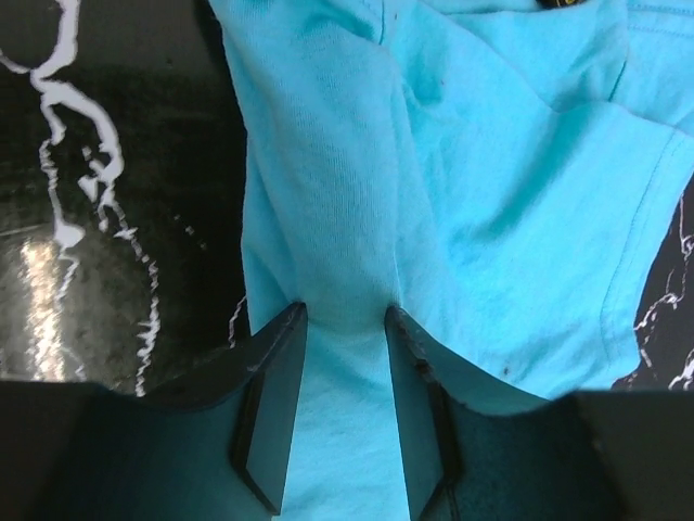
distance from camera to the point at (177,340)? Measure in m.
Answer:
Approx. 0.140 m.
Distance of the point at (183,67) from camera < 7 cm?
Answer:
Nope.
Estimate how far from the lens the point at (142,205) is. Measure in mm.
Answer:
Approx. 126 mm.
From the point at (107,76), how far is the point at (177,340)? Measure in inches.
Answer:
Approx. 3.2 in.
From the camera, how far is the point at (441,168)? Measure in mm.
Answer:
Approx. 154 mm.
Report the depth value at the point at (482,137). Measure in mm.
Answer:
Approx. 158 mm.
